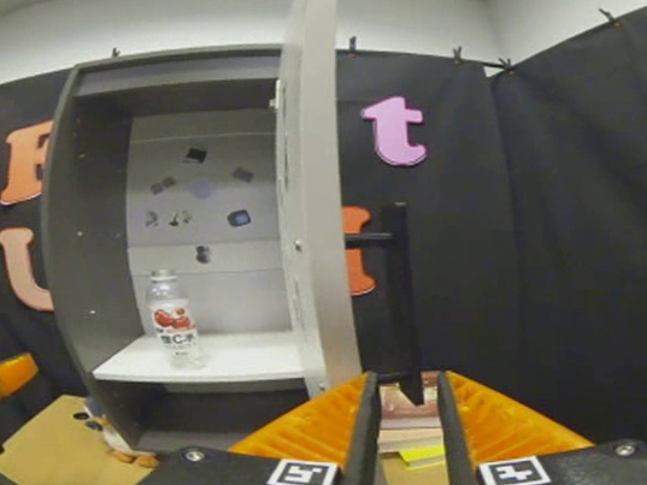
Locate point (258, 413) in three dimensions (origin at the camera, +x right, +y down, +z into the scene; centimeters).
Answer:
(-16.8, 44.1, 79.6)

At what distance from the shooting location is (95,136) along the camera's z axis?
2.108ft

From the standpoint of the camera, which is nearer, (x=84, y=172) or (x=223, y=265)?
(x=84, y=172)

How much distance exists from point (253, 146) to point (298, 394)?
0.695 meters

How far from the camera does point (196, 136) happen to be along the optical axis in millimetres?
864

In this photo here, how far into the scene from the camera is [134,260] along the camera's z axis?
2.768 feet

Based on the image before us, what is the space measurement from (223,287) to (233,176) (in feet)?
0.963

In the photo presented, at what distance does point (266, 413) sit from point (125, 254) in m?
0.518

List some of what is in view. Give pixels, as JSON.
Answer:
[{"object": "handle", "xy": [396, 293]}]

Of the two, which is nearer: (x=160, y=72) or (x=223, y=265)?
(x=160, y=72)

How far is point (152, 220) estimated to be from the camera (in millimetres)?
851

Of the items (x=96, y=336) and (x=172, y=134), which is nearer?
(x=96, y=336)

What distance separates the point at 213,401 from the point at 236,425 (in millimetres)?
157

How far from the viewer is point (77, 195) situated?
1.916 ft

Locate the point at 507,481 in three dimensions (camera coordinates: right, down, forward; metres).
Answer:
(0.033, 0.055, 0.056)

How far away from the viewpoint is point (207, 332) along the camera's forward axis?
0.871m

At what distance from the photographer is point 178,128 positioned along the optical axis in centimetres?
85.5

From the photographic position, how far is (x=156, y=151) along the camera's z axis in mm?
848
